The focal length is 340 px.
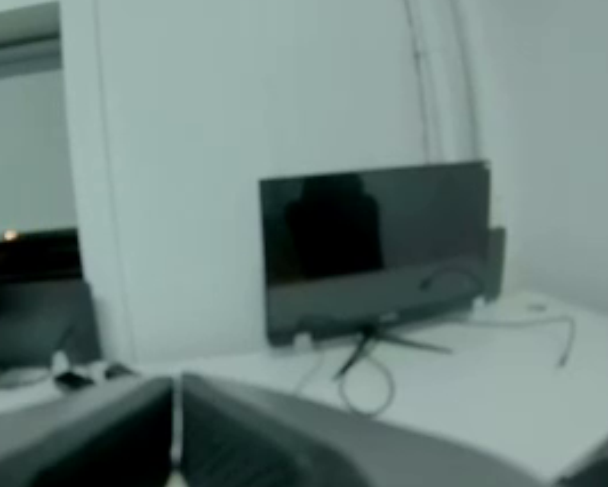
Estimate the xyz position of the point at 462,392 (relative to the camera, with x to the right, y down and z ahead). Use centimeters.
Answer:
(35.5, 31.5, 75.1)

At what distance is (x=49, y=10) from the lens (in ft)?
2.146

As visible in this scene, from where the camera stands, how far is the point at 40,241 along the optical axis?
865 millimetres

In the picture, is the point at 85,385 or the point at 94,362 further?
the point at 94,362

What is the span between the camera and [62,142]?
859 mm

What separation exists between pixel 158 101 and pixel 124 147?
15.7 centimetres

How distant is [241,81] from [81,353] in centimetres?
86.0

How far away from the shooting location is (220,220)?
3.032 ft

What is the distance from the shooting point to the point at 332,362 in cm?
88.9

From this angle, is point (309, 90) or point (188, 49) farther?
point (309, 90)

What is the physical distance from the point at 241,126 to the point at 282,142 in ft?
0.413

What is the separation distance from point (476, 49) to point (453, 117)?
0.959 feet

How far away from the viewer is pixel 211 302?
950 mm

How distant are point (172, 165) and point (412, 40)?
2.943 feet

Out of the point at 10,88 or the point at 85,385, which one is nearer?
the point at 85,385

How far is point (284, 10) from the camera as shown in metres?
0.912

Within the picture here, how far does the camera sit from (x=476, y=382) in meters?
0.779

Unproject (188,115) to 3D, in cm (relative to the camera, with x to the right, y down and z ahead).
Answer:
(-29.3, -34.5, 84.8)

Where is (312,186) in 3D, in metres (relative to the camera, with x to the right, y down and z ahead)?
(0.019, -0.119, 0.741)

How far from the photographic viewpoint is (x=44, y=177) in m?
0.851

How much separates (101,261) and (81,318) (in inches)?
6.38
